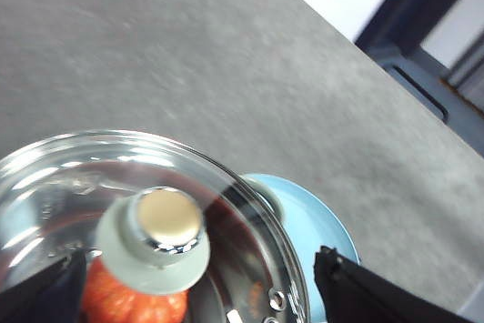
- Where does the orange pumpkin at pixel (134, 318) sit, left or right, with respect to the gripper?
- Left.
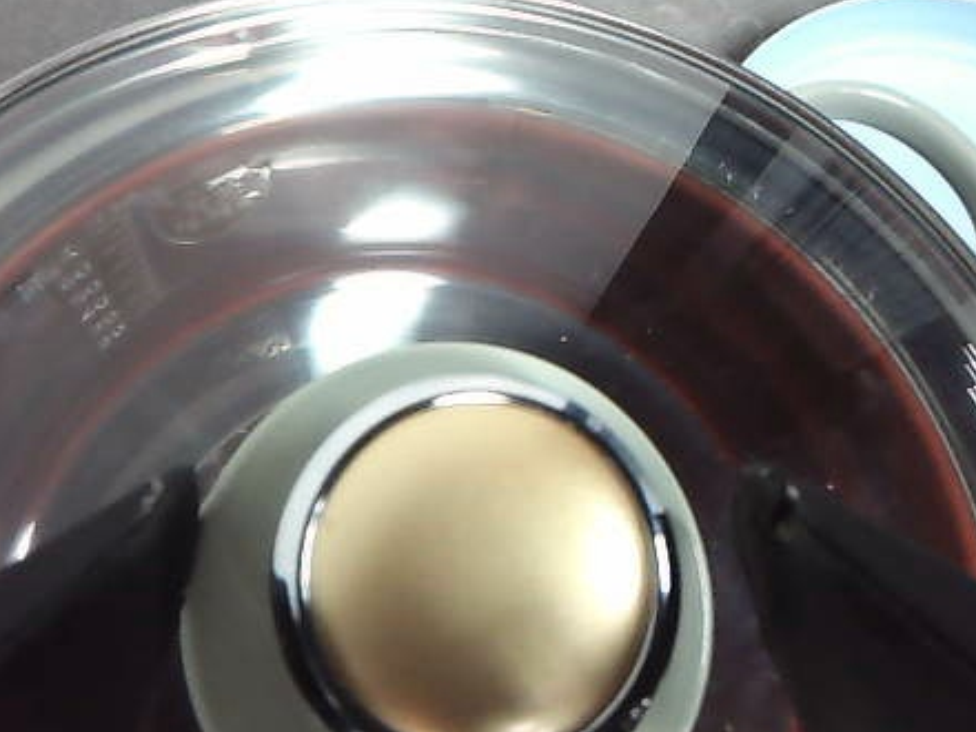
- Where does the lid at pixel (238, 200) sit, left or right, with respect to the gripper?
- Left.
